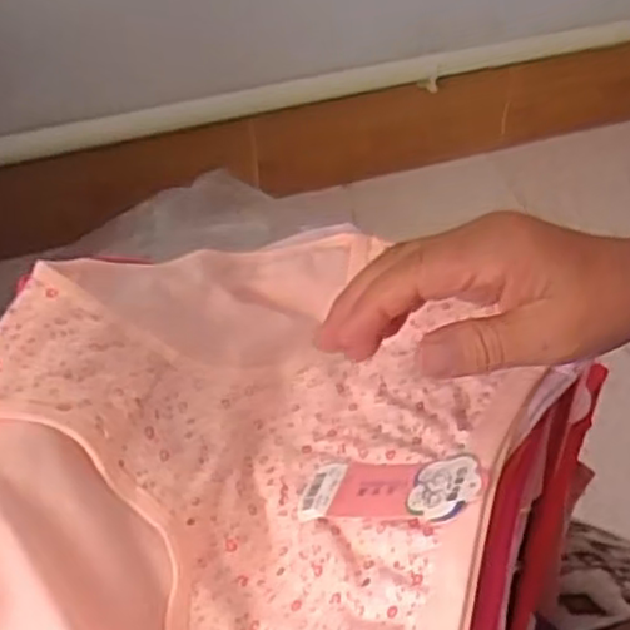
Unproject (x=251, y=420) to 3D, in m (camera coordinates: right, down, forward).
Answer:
(-0.031, 0.052, 0.461)

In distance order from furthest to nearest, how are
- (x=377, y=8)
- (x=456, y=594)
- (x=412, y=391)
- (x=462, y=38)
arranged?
(x=462, y=38) > (x=377, y=8) > (x=412, y=391) > (x=456, y=594)

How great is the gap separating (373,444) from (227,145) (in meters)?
0.898

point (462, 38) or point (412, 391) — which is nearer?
point (412, 391)

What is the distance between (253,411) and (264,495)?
0.047 metres

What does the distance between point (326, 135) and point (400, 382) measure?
0.874 metres

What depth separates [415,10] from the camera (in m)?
0.977

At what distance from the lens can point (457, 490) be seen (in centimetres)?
38.1

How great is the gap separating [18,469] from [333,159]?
1.000 metres

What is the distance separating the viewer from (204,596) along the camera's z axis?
39.3 centimetres

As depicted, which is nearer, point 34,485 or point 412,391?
point 34,485

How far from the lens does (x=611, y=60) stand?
54.54 inches

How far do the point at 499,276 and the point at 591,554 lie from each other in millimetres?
240

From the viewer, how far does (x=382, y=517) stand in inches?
15.43

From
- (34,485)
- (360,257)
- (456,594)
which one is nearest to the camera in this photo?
(456,594)

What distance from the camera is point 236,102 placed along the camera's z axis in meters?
1.196

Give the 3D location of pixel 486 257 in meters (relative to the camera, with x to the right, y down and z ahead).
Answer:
(0.070, -0.024, 0.370)

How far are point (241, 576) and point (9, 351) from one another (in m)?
0.144

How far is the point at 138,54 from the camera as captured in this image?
107.6 centimetres

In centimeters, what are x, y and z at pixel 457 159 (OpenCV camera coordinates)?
(22.1, -23.9, 140.0)

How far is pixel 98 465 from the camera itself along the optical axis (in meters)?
0.398

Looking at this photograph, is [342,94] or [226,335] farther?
[342,94]

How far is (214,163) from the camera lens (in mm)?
1299
